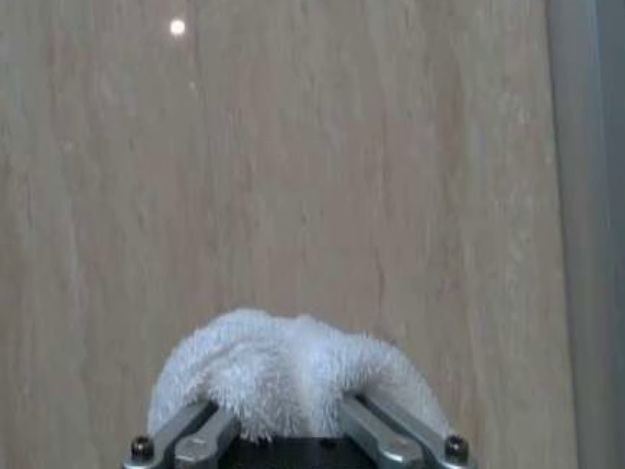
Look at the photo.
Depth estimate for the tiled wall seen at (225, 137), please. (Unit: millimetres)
The range from the camera to the tiled wall seen at (225, 137) is 307mm.
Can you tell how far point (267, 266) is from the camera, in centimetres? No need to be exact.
The estimated depth of point (267, 266) from the camera is 31cm.
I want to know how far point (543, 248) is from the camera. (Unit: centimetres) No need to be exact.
Measured from the camera, point (543, 248) is 35cm away.
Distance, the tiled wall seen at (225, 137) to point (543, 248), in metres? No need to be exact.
In the real scene, the tiled wall seen at (225, 137) and point (543, 248) are separated by 0.23m, point to point.
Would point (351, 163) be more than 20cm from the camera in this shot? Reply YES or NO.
YES
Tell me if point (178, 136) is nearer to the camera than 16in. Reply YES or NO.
YES
